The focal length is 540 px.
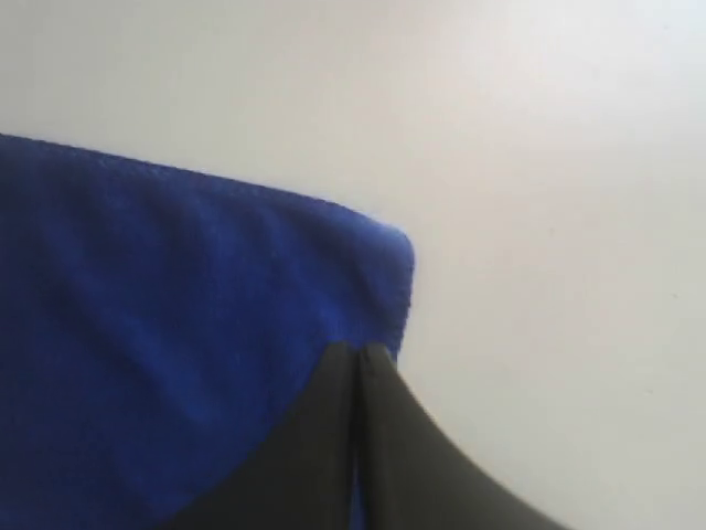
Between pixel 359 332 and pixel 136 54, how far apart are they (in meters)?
0.142

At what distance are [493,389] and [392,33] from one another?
0.533 feet

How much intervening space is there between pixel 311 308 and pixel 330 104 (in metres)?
0.087

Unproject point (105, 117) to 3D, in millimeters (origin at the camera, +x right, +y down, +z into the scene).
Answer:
(-94, -48, 210)

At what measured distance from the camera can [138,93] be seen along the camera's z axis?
0.700 feet

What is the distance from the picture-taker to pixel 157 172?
0.699 feet

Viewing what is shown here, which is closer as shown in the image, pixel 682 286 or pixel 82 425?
pixel 82 425

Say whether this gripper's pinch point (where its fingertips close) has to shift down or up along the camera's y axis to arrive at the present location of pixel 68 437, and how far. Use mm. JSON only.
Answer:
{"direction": "down", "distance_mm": 37}

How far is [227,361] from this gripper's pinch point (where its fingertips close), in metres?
0.107

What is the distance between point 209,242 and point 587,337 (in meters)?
0.174

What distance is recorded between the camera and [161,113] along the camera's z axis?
0.705 feet

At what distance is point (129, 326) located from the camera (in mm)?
205

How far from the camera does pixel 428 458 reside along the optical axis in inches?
2.94

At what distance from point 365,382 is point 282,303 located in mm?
126

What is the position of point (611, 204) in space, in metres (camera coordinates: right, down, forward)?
(0.123, -0.018, 0.260)

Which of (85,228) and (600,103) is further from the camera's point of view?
(600,103)

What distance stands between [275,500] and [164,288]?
161mm

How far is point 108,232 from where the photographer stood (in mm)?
207

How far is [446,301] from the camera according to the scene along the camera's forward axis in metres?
0.237

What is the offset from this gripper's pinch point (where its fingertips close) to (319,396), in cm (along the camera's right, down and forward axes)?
(-0.7, -0.8, -2.8)

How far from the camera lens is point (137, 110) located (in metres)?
0.213

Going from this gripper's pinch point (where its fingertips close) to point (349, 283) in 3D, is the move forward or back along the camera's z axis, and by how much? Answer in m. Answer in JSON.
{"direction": "forward", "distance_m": 0.106}

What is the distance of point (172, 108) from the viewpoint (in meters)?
0.216

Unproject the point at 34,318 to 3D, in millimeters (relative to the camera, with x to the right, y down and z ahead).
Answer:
(-115, 27, 199)
